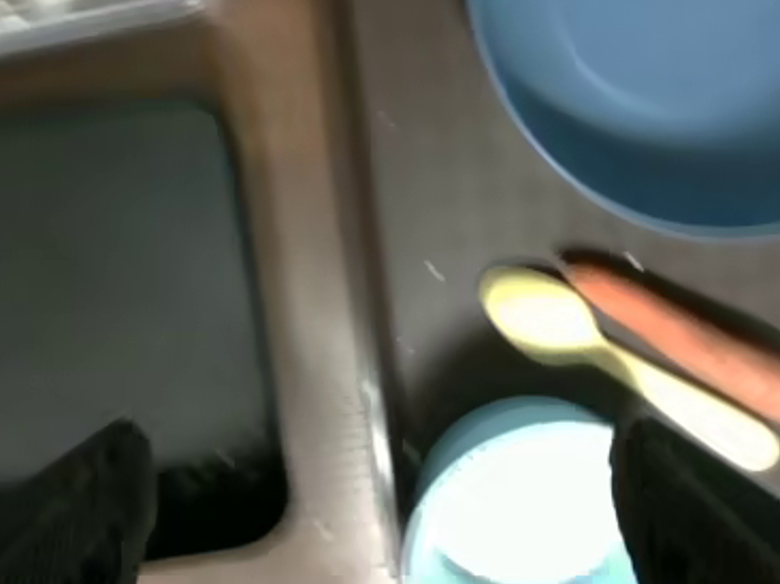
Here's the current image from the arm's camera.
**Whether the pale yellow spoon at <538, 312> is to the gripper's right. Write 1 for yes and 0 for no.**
1

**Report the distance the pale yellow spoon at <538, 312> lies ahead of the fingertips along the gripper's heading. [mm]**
177 mm.

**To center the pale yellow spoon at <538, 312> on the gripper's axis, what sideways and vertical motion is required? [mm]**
70 mm to the right; 97 mm down.

